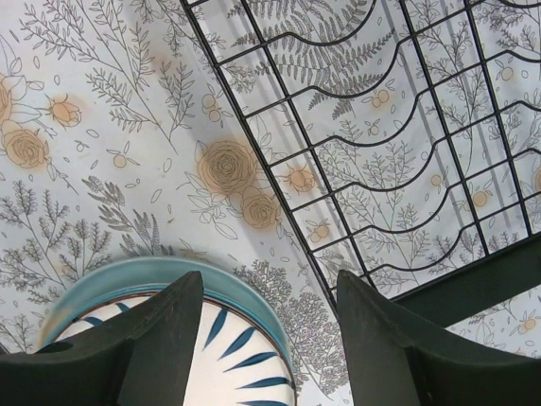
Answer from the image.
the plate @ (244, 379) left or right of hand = Left.
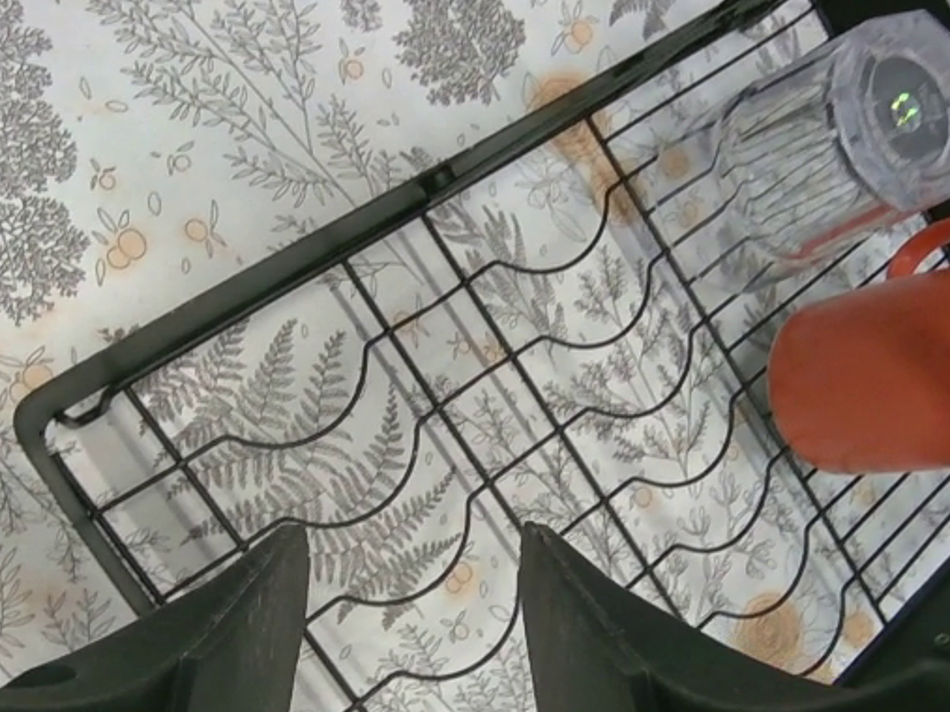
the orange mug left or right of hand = Right.
